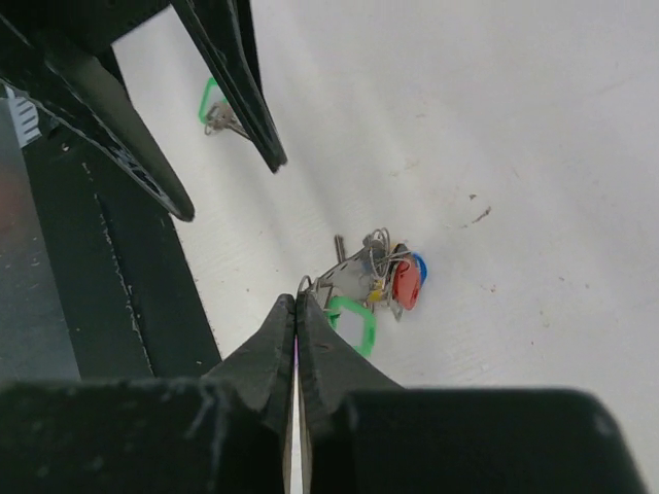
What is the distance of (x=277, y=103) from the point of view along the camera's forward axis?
388 millimetres

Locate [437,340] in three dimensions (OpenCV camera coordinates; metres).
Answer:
(0.079, 0.069, 0.334)

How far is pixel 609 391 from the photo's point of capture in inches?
12.23

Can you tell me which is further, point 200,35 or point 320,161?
point 320,161

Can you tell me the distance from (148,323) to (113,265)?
6.4cm

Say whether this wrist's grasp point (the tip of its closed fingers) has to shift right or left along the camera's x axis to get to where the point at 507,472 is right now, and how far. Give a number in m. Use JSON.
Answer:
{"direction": "right", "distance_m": 0.023}

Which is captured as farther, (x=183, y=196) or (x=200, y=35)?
(x=183, y=196)

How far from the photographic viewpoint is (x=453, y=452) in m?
0.03

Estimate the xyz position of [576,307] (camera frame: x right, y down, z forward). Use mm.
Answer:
(173, 43, 323)

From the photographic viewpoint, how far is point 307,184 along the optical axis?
0.37 m

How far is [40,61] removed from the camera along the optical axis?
0.12 meters

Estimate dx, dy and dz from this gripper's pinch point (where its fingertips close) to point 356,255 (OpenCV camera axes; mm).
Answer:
(32, -12, 198)

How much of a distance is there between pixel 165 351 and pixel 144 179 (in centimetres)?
25.7

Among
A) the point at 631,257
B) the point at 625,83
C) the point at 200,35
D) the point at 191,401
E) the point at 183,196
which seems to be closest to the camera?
the point at 191,401

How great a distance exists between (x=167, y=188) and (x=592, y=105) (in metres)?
0.33

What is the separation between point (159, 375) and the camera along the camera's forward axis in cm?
36.4

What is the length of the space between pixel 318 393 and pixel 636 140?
1.187 ft

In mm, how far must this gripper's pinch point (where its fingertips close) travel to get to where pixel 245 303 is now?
222

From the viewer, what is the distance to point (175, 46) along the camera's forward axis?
41.5cm

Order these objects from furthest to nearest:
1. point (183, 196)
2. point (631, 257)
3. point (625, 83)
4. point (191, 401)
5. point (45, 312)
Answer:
point (45, 312) → point (625, 83) → point (631, 257) → point (183, 196) → point (191, 401)

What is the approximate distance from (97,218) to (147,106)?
11.6cm

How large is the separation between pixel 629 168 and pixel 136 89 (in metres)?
0.42

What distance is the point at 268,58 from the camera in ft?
1.30

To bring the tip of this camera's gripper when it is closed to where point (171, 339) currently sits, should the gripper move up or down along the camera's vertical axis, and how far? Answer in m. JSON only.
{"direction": "down", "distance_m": 0.059}

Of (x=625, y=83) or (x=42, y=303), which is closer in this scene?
(x=625, y=83)

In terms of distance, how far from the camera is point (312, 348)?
9.5 centimetres

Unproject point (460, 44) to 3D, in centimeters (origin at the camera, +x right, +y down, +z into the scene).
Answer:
(10.7, -16.6, 37.1)
